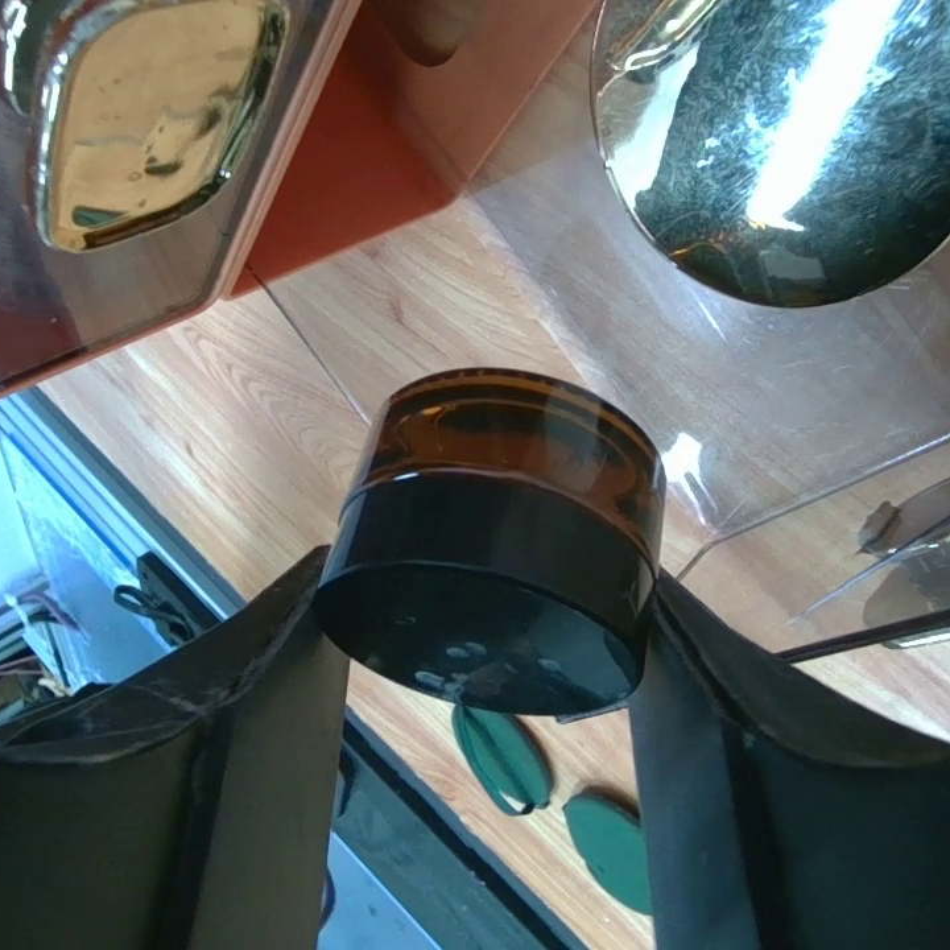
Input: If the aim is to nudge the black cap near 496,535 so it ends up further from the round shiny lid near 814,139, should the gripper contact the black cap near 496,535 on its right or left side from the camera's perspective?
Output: Right.
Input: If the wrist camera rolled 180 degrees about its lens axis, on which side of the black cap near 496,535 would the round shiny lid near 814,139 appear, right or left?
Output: Left.
